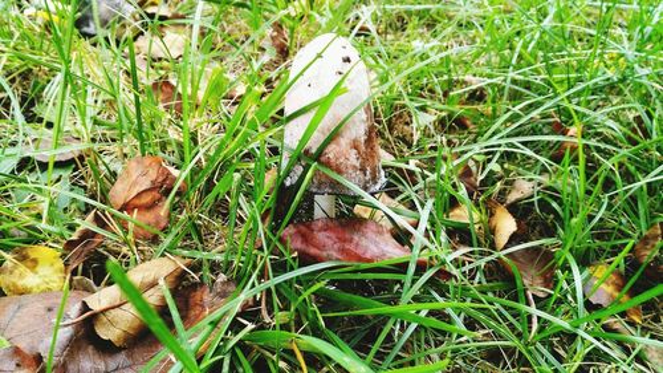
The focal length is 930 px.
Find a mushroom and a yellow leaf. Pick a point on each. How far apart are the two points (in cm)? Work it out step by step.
Mushroom: at (353, 133), depth ≈ 49.6 cm
Yellow leaf: at (501, 224), depth ≈ 56.4 cm
Offset across the image ≈ 10.5 cm
Depth offset = 56.4 - 49.6 = 6.8 cm
Total distance = sqrt(offset across the image^2 + depth offset^2) = sqrt(10.5^2 + 6.8^2) = 12.5 cm
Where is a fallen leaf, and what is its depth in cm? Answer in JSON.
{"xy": [345, 242], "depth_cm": 50.5}
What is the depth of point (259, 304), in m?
0.493
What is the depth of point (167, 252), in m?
0.520
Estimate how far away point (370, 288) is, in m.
0.523
